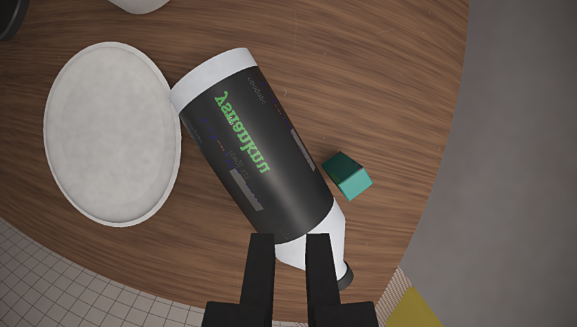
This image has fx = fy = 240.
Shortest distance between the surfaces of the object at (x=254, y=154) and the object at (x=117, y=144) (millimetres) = 9
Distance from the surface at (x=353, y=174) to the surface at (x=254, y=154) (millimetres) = 69
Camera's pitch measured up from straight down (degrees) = 15
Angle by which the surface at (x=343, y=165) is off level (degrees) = 90
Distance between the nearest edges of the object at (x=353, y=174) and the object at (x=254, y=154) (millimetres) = 5
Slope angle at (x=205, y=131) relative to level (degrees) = 29
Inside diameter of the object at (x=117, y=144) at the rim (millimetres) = 173
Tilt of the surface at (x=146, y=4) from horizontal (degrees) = 90
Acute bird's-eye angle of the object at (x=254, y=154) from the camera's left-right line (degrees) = 60
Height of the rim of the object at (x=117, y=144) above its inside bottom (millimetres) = 11
